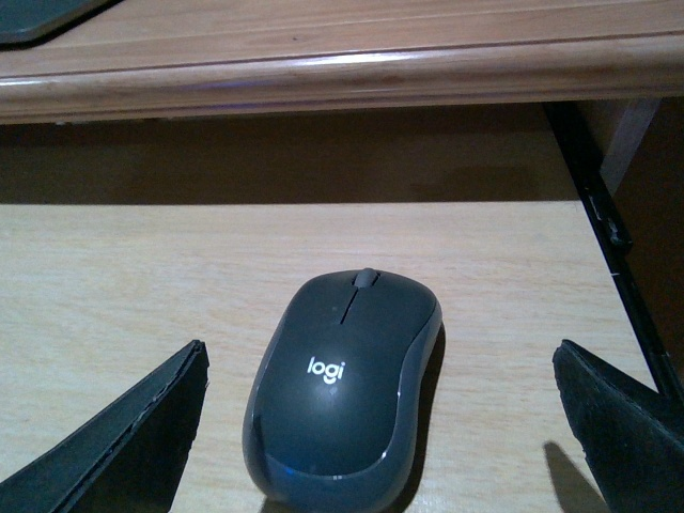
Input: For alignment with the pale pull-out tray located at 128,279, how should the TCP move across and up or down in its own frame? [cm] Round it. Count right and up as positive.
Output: -12, -5
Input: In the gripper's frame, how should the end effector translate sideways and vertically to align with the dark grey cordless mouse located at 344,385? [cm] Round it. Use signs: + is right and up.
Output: -1, -2
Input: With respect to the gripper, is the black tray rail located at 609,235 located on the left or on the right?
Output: right
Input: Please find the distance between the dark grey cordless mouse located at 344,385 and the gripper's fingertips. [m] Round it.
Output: 0.03
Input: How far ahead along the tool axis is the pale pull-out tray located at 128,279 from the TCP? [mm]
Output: 109
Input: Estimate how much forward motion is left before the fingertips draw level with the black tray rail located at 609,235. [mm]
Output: 97
